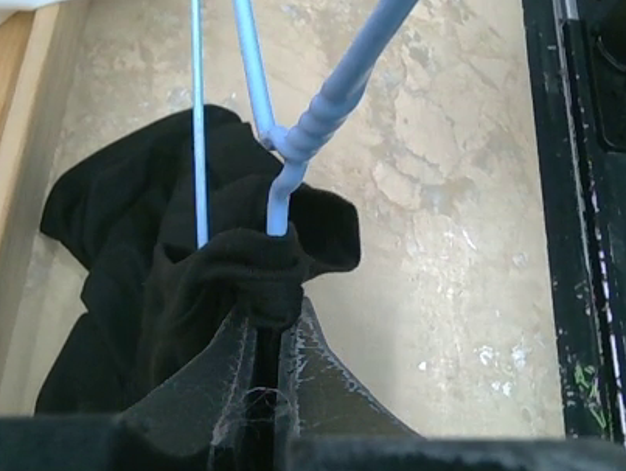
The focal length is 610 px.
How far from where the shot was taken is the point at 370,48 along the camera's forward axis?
0.094 metres

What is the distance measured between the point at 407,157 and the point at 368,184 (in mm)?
39

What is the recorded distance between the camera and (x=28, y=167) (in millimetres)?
375

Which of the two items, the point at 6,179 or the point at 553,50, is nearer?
the point at 6,179

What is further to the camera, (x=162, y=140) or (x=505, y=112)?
(x=505, y=112)

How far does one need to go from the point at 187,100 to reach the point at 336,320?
0.197m

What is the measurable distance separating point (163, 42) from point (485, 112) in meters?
0.261

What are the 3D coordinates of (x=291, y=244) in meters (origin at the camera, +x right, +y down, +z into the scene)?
(-0.005, 0.002, 0.127)

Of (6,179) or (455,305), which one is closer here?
(6,179)

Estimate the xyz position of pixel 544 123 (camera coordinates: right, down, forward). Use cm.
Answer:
(19.0, -9.2, 49.1)

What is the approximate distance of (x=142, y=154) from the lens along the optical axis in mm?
411

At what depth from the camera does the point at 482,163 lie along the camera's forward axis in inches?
18.41

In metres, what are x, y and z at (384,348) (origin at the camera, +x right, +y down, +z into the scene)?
(0.048, 0.075, 0.408)

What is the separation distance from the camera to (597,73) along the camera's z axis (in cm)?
49.9

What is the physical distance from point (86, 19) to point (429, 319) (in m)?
0.342

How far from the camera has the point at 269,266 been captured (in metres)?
0.126

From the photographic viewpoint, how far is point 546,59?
0.513 meters

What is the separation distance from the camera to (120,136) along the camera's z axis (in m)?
0.432

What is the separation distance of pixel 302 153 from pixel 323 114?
1.1 centimetres

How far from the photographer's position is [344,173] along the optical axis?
0.447 meters

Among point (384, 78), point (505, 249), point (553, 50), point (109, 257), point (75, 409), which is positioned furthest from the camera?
point (553, 50)

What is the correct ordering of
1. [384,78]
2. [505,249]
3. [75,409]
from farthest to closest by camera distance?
[384,78] > [505,249] > [75,409]

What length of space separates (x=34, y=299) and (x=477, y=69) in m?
0.379
